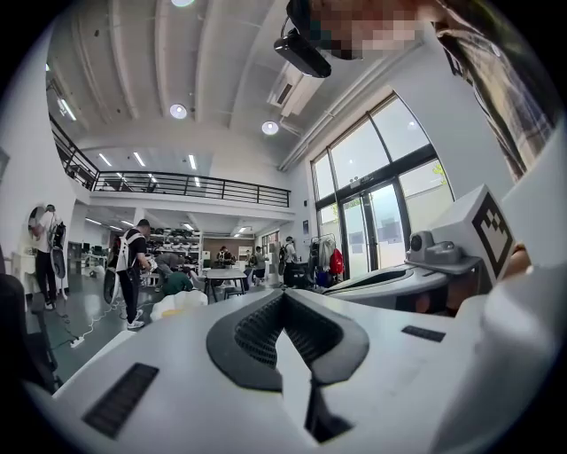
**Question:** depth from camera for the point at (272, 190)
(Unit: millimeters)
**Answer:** Approximately 5063 mm

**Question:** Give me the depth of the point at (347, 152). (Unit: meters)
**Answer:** Approximately 3.250 m

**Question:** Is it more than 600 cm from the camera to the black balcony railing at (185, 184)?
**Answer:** No

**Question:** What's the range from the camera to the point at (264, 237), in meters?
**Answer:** Approximately 6.702 m

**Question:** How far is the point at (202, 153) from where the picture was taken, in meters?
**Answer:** Approximately 4.230 m

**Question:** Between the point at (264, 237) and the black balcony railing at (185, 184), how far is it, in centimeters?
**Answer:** Approximately 420.0 cm

